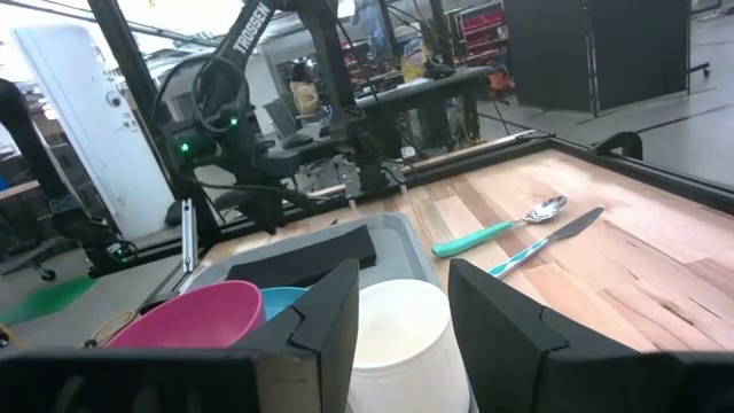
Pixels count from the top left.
(1) fingertips to the tray at x=401, y=257, forward component along the approach axis only, in inches? Round it.
Solution: 14 in
(2) how much further does the gripper need to advance to be level with the table knife at x=575, y=227
Measure in inches. Round it.
Solution: 13 in
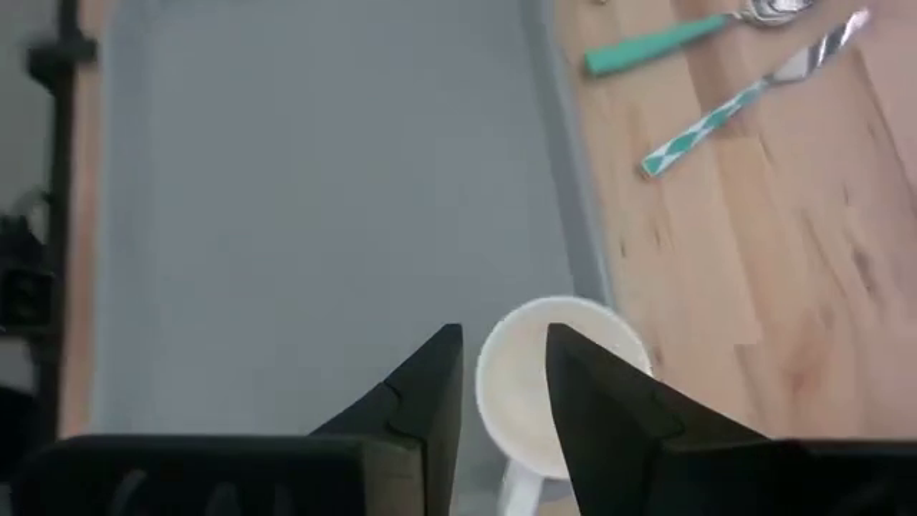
(3) fingertips to the teal-handled spoon at x=606, y=62, forward component along the approach axis only, in inches? Round it.
Solution: 12 in
(4) how much further does the gripper need to advance to be level with the tray at x=346, y=208
Measure in inches. Round it.
Solution: 10 in
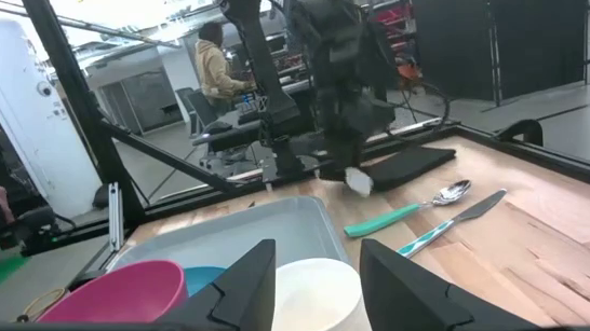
(5) fingertips to the pink bowl at x=135, y=292, forward component along the approach axis only, in inches? Round it.
Solution: 9 in
(6) how much further does the gripper need to advance to be level with the table knife at x=479, y=209
Measure in inches. Round it.
Solution: 13 in
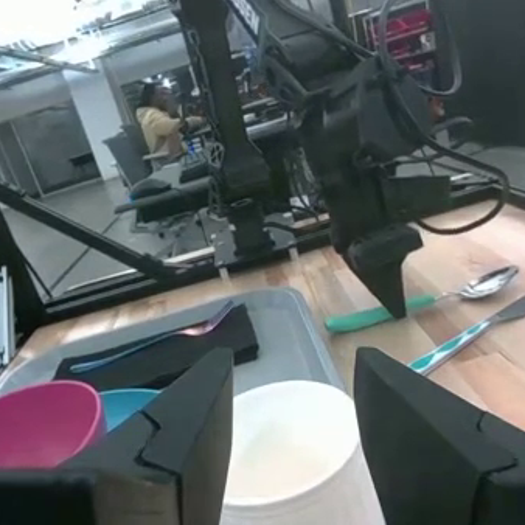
(7) fingertips to the cup at x=300, y=500, forward component along the approach axis only, in inches? Round it.
Solution: 3 in
(8) how much further does the gripper need to advance to be level with the tray at x=294, y=356
Measure in inches. Round it.
Solution: 13 in
